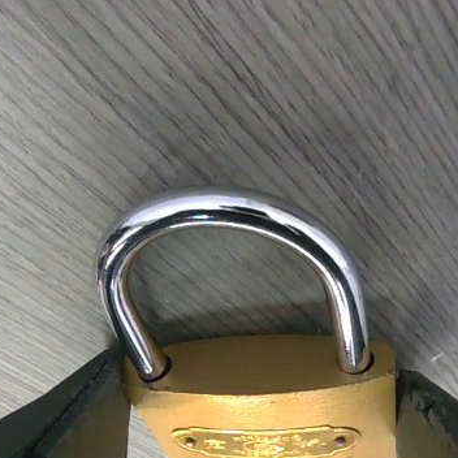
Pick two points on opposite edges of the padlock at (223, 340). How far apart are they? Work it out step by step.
Actual size ≈ 5.5 cm
Opposite edges: (128, 354), (365, 320)
Size in the image = √((365 − 128)² + (354 − 320)²) = 239 px
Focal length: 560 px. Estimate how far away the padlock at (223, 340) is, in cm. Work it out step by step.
Depth = focal length × actual size ÷ size in the image = 560 × 5.5 ÷ 239 = 12.9 cm
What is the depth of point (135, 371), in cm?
13.6
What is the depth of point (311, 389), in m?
0.128
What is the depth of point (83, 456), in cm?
10.0
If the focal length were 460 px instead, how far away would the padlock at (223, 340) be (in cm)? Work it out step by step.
Depth = focal length × actual size ÷ size in the image = 460 × 5.5 ÷ 239 = 10.6 cm
